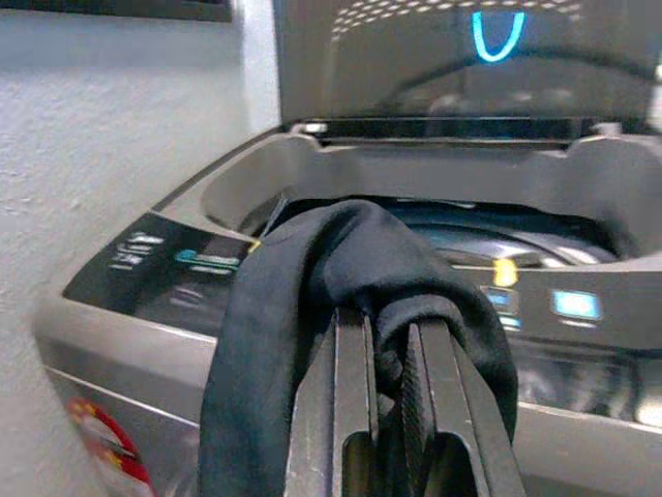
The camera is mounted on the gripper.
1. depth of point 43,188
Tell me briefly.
Its depth is about 41.1 cm.
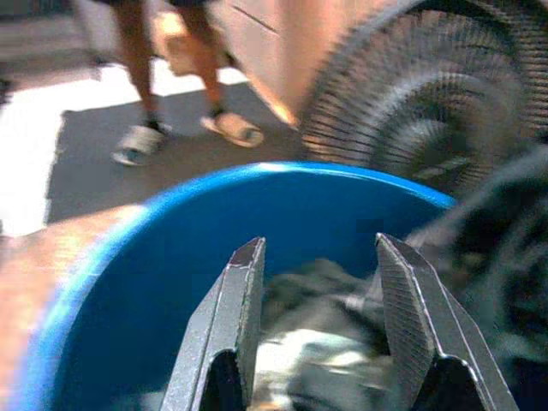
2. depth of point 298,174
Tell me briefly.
Its depth is about 29.5 cm.
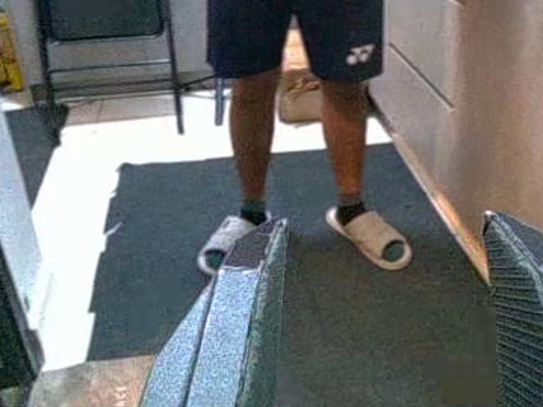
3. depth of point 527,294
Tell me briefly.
Its depth is about 8.7 cm.
